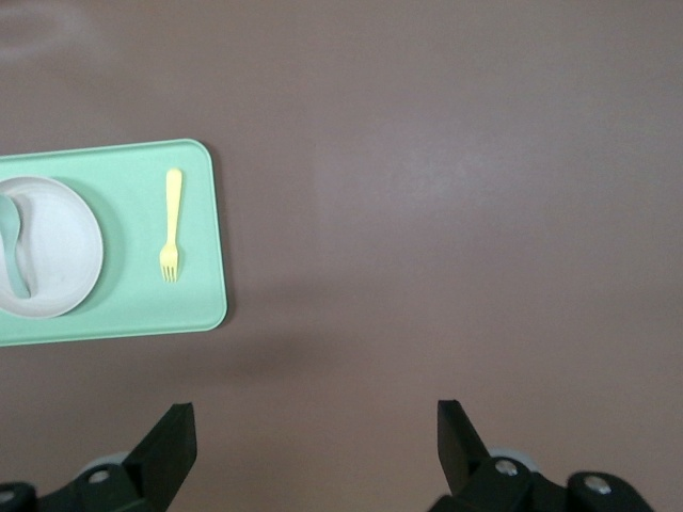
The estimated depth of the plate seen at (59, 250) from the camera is 22.8 in.
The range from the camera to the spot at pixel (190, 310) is 22.9 in.
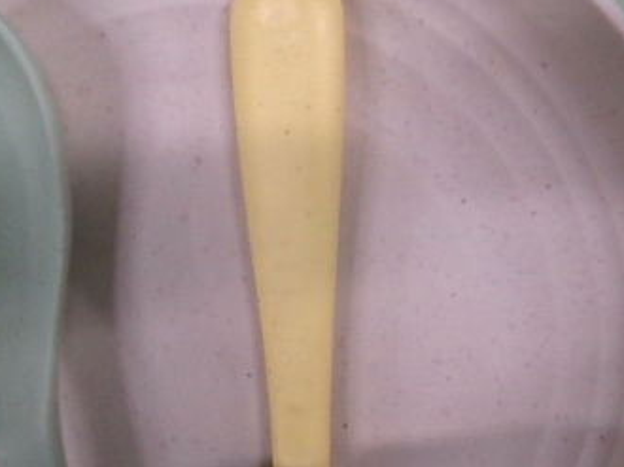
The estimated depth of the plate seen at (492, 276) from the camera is 5.9 in.
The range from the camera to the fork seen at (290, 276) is 5.5 in.
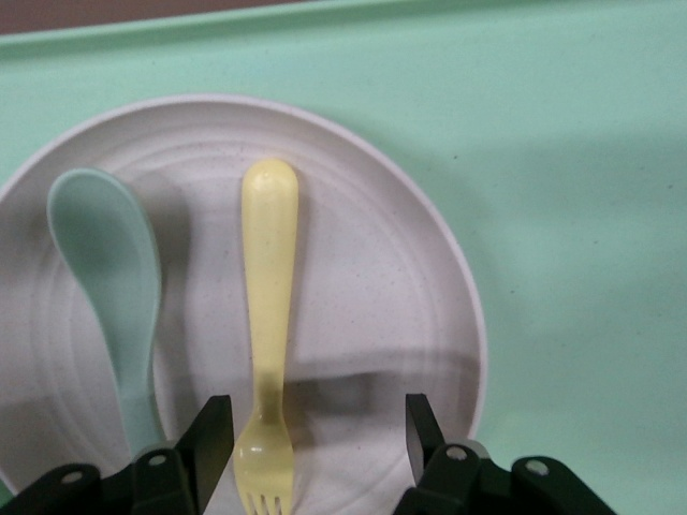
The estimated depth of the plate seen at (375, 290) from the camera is 6.7 in.
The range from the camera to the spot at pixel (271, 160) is 6.2 in.
